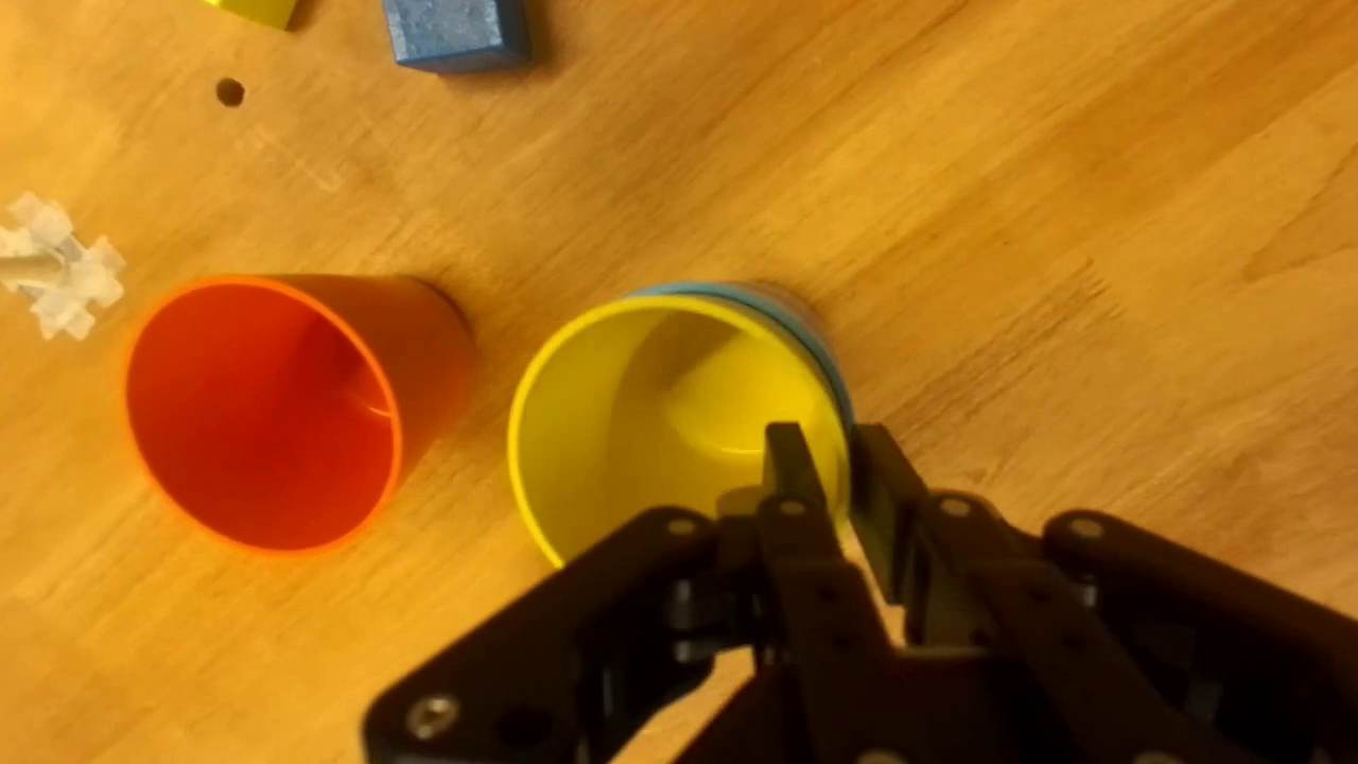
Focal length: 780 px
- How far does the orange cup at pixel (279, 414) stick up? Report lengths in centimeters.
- 8.4 cm
